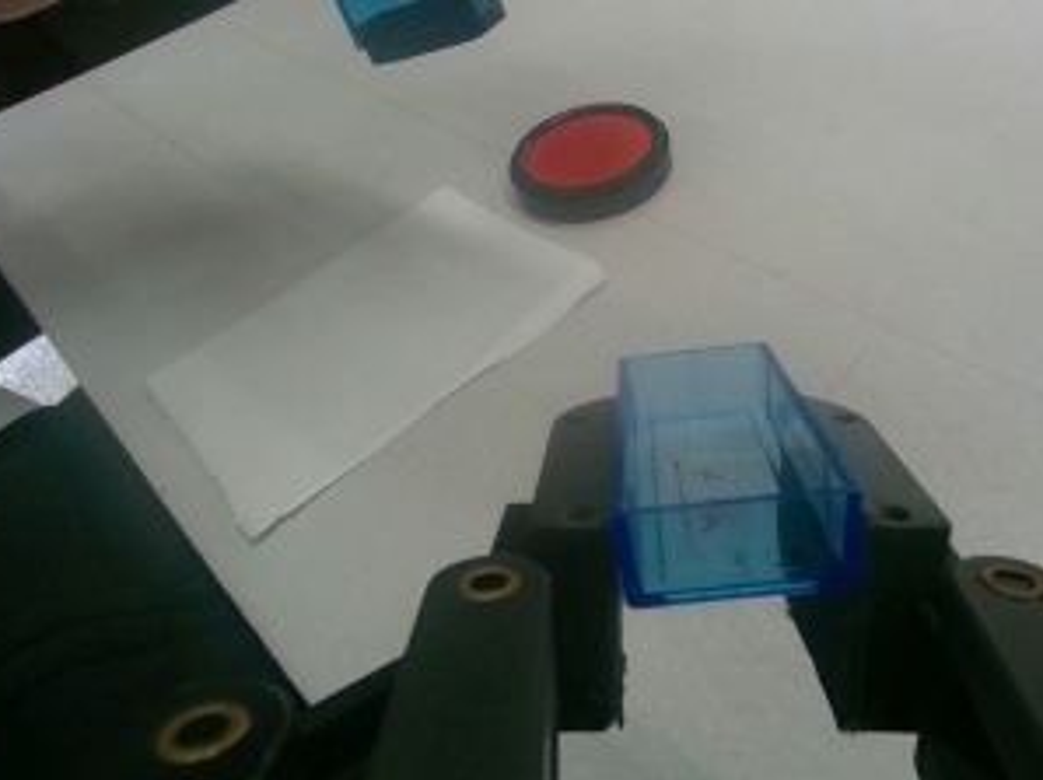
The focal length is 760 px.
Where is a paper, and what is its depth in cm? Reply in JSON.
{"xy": [313, 379], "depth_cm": 28.0}
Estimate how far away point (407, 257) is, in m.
0.32
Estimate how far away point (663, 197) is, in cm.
31.0
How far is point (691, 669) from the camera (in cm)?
19.0
